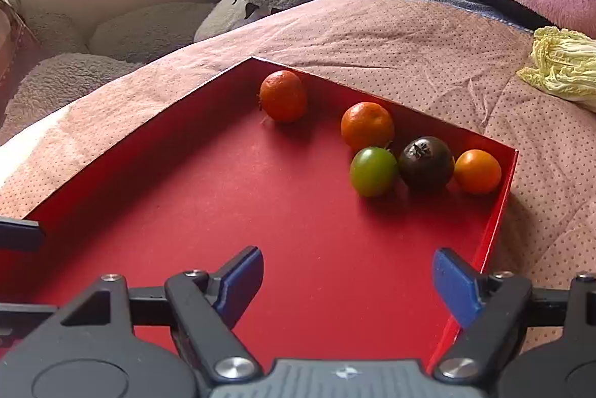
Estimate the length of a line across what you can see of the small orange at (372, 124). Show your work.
True size ≈ 3.7 cm
Edge pixels: (340, 129), (392, 122)
Apparent size = √((392 - 340)² + (129 - 122)²) = 52 px
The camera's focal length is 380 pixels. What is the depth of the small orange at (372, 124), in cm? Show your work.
Depth = focal length × true size / apparent size = 380 × 3.7 / 52 = 27.0 cm
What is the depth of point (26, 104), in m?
0.530
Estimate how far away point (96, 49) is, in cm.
83.5
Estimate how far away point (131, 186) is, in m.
0.241
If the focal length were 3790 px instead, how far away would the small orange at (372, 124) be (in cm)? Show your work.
Depth = focal length × true size / apparent size = 3790 × 3.7 / 52 = 269.7 cm
